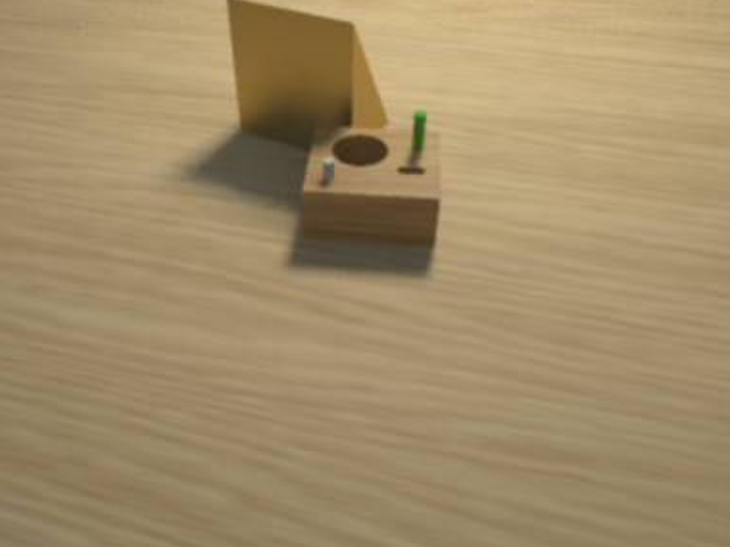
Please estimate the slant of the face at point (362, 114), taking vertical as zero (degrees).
0 deg.
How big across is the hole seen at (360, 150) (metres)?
0.034m.
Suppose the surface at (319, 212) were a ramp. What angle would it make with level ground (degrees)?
90 deg.
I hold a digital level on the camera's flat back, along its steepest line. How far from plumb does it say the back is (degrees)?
45 deg.
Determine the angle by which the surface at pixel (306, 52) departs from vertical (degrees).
0 deg.
